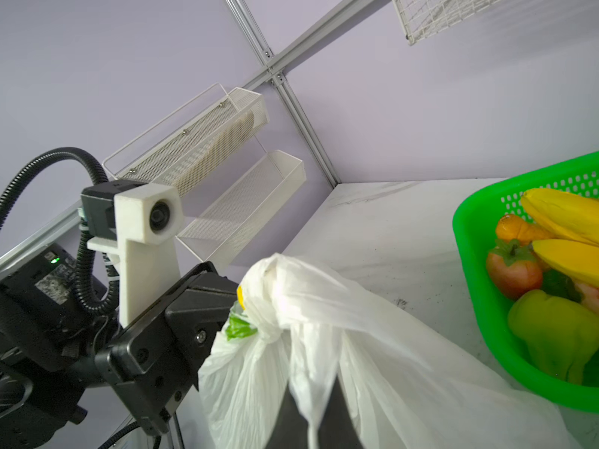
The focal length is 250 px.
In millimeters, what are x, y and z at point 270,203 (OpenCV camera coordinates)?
(-67, -48, 604)

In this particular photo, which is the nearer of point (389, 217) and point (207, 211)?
point (389, 217)

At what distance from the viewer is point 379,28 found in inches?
18.40

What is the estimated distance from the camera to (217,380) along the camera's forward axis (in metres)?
0.14

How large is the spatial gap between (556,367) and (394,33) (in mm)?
519

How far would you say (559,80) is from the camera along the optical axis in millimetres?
349

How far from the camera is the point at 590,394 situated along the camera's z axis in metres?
0.18

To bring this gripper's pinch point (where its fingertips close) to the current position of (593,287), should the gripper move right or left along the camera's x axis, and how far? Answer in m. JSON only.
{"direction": "right", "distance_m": 0.297}

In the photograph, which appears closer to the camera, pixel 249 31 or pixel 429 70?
pixel 429 70

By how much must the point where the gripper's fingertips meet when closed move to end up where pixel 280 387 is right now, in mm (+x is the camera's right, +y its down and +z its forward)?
(-12, 25, 27)

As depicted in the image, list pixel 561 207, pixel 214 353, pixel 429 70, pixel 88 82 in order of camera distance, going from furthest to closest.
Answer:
pixel 88 82 > pixel 429 70 > pixel 561 207 > pixel 214 353

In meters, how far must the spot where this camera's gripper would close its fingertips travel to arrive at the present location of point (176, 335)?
0.11

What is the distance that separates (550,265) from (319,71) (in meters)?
0.59

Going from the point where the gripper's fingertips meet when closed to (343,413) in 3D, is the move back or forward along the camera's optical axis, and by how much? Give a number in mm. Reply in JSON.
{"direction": "back", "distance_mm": 32}

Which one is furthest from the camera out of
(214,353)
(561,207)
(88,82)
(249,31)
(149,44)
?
(249,31)

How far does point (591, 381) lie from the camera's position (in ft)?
0.76

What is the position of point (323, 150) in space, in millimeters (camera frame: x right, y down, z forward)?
(82, -232, 827)

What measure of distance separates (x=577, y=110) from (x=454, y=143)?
18.3 centimetres

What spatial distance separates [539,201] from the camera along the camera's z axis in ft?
0.90

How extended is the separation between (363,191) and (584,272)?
52.8 cm

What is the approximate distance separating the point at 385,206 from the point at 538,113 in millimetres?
320

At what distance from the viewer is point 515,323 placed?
0.26 metres

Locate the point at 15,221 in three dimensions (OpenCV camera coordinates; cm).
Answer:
(-51.8, -0.6, 48.5)

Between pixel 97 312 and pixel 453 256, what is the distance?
0.47 meters

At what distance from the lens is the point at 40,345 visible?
186mm

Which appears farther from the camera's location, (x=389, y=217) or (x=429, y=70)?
(x=389, y=217)

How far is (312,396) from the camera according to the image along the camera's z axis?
6.9cm
